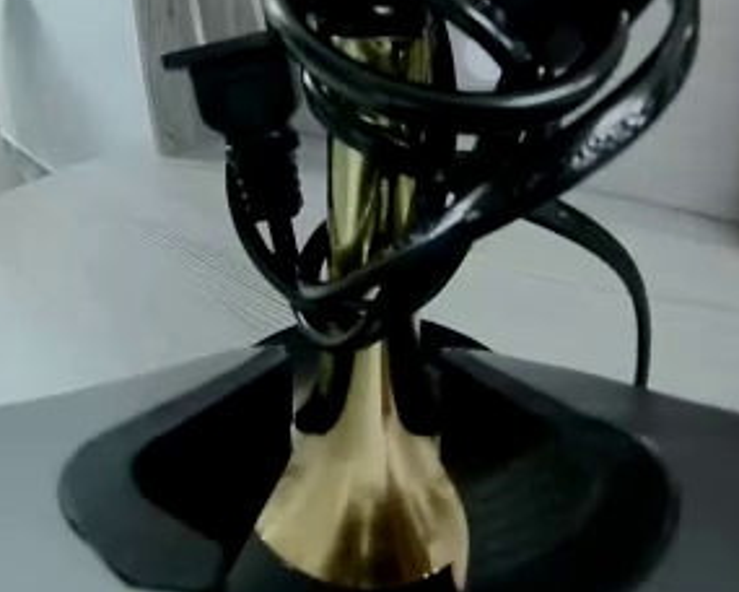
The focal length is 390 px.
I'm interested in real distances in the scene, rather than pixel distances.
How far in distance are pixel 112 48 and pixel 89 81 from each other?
0.181 metres

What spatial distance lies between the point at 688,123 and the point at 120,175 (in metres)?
0.522

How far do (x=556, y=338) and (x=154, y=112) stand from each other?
1.351 feet

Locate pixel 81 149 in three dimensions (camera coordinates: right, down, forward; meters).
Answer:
(-0.800, -0.351, 0.873)

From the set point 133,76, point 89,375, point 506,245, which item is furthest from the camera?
point 133,76

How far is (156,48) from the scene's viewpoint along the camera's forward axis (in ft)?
1.011

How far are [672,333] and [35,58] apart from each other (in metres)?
1.471

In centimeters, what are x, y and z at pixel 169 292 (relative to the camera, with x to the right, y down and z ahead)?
(-11.6, 0.3, 21.9)

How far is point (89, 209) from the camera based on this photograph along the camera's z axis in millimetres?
287

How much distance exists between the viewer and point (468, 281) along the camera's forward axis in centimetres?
23.0

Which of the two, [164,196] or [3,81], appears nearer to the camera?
[164,196]

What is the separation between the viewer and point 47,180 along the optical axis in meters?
0.331

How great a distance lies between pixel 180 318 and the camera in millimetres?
204

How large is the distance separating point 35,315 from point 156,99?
10.33 inches

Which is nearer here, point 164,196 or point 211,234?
point 211,234

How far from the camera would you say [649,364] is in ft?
0.590

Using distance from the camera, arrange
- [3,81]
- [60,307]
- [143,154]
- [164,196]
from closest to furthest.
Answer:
[60,307] < [164,196] < [143,154] < [3,81]

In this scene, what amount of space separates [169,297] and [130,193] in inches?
6.35

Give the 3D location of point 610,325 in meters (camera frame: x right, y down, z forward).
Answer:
(0.129, 0.022, 0.201)

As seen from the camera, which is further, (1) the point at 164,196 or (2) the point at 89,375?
(1) the point at 164,196

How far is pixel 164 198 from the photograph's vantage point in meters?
0.301

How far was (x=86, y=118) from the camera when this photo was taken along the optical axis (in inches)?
30.27

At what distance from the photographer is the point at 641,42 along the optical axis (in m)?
0.228
